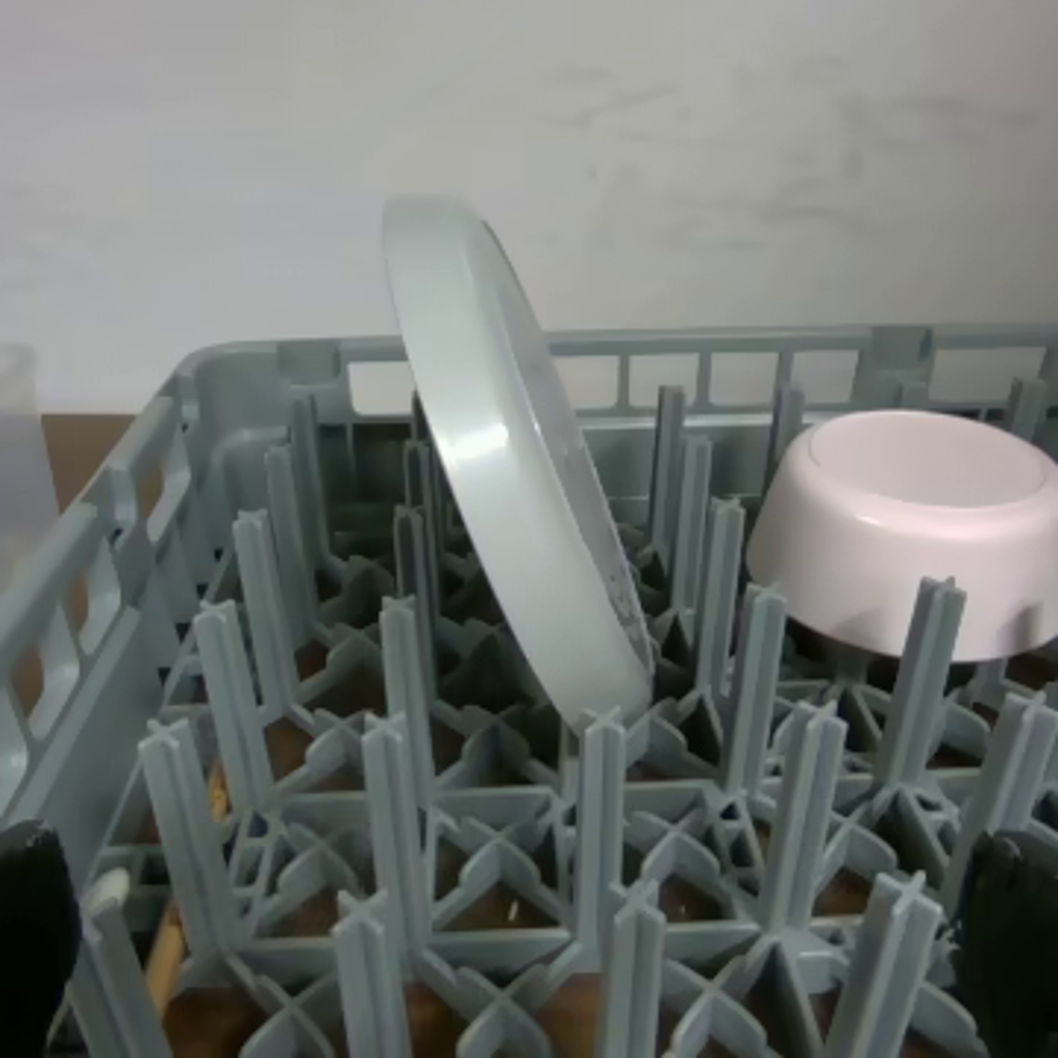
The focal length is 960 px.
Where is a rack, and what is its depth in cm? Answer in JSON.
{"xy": [174, 468], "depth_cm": 39.6}
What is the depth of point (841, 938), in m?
0.27
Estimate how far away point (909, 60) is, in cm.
49.6
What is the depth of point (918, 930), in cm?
18.6
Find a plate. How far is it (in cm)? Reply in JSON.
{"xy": [512, 442], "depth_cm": 23.1}
